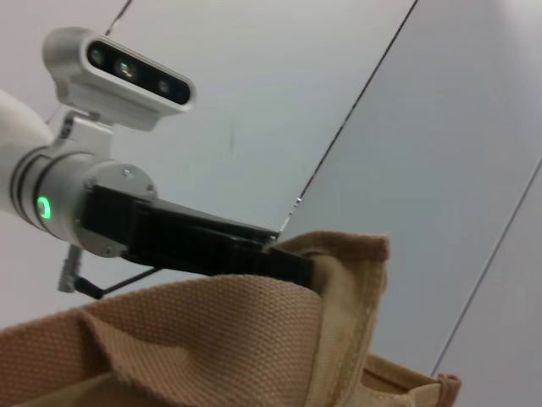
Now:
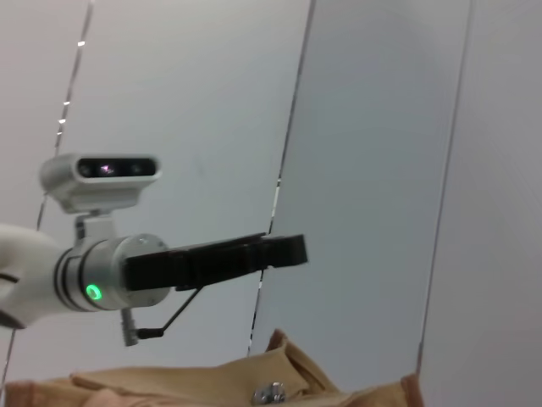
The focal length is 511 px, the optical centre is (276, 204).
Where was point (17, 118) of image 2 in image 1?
[62, 18]
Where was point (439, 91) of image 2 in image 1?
[521, 153]
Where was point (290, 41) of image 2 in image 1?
[371, 53]
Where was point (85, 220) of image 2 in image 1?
[77, 119]
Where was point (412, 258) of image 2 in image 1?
[427, 324]
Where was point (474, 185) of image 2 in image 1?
[529, 268]
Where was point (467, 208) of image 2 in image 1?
[512, 291]
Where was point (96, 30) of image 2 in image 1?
out of view
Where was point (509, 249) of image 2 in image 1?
out of view
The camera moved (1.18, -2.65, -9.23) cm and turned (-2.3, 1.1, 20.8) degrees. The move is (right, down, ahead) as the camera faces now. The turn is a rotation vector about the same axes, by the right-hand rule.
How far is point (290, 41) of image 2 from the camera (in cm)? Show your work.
Match in image 1: (371, 53)
Lens distortion: small
With the camera's turn undone = (371, 53) rotated by (2.3, -1.1, -20.8) degrees = (298, 9)
Shift in y = 9 - 41 = -32 px
Pixels from centre = 9 - 204 = -195 px
Depth = (focal length · move down - pixels from centre · move ahead) / shift = (511 · (-2.65) - (-195) · (-9.23)) / (-32) = (-1354.15 - 1799.85) / (-32) = -3154 / (-32) = 98.6 cm
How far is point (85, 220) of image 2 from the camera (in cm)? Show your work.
Match in image 1: (77, 119)
Lens distortion: small
With the camera's turn undone = (77, 119) rotated by (2.3, -1.1, -20.8) degrees = (44, 177)
Shift in y = 177 - 220 = -43 px
Pixels from centre = 177 - 204 = -27 px
Depth = (focal length · move down - pixels from centre · move ahead) / shift = (511 · (-2.65) - (-27) · (-9.23)) / (-43) = (-1354.15 - 249.21) / (-43) = -1603.36 / (-43) = 37.3 cm
